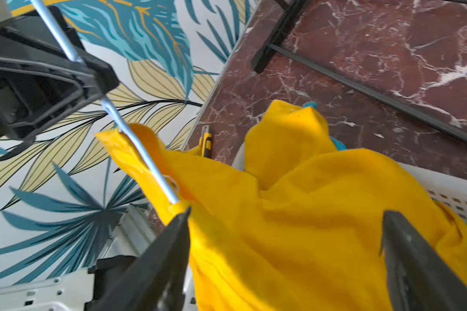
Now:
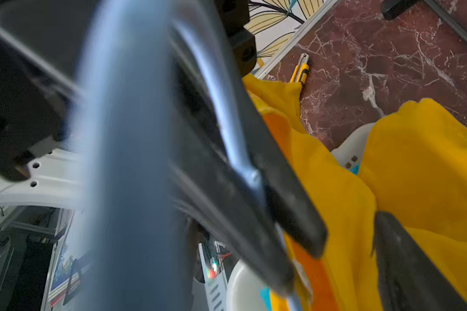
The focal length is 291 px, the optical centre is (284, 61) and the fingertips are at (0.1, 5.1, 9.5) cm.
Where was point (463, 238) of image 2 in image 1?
[300, 164]
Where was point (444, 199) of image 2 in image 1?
[290, 151]
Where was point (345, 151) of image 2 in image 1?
[237, 167]
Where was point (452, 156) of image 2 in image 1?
[284, 121]
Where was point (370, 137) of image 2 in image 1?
[246, 143]
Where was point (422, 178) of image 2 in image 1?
[277, 147]
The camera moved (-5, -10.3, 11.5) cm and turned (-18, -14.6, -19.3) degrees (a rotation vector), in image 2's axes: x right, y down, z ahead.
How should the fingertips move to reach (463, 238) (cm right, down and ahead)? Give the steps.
In image 1: (300, 164)
Lens distortion: small
Without the rotation = (300, 164) rotated by (18, 14.6, 19.3) degrees = (353, 83)
Disparity in y = 83 - 238 = -155 px
Pixels from centre = 83 - 61 = 22 px
Depth = (focal length · move down - pixels from centre · move ahead) / disparity = (291 · (-10.3) - 22 · 11.5) / (-155) = (-2997.3 - 253) / (-155) = -3250.3 / (-155) = 21.0 cm
Right of the camera ≈ 13.0 cm
Down from the camera ≈ 12.0 cm
Offset = (right, down, depth) - fingertips = (13.0, 12.0, 21.0) - (0.1, 5.1, 9.5) = (12.9, 6.9, 11.5) cm
Between the fingers? no
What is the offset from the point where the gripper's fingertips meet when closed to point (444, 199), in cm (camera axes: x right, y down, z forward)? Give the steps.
In image 1: (290, 151)
Lens distortion: small
Without the rotation = (290, 151) rotated by (18, 14.6, 19.3) degrees = (348, 69)
Disparity in y = 69 - 199 = -130 px
Pixels from centre = 69 - 61 = 8 px
Depth = (focal length · move down - pixels from centre · move ahead) / disparity = (291 · (-10.3) - 8 · 11.5) / (-130) = (-2997.3 - 92) / (-130) = -3089.3 / (-130) = 23.8 cm
Right of the camera ≈ 13.1 cm
Down from the camera ≈ 10.5 cm
Offset = (right, down, depth) - fingertips = (13.1, 10.5, 23.8) - (0.1, 5.1, 9.5) = (13.0, 5.4, 14.3) cm
Between the fingers? no
